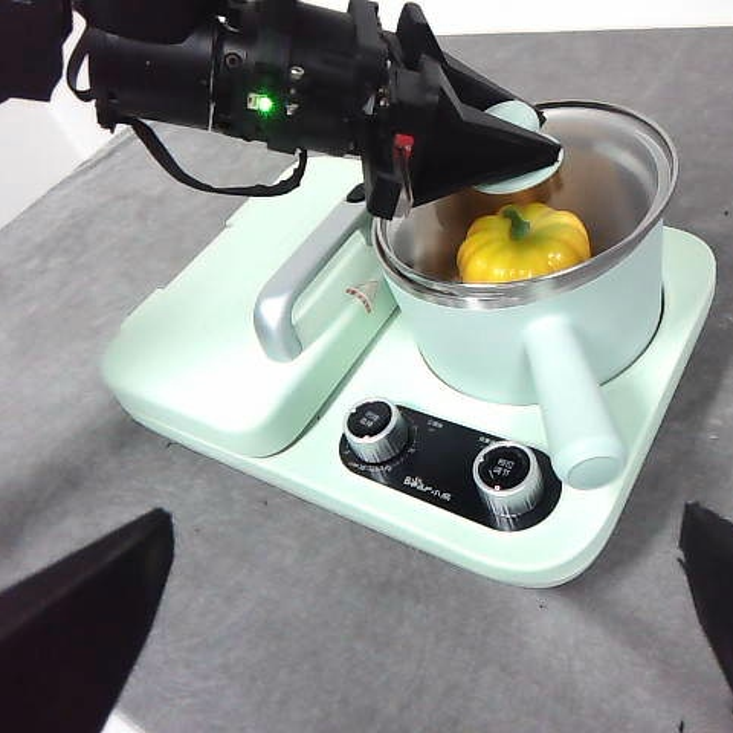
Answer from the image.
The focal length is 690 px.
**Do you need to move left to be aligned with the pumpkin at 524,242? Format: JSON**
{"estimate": false}

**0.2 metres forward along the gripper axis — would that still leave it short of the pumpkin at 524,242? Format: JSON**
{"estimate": true}

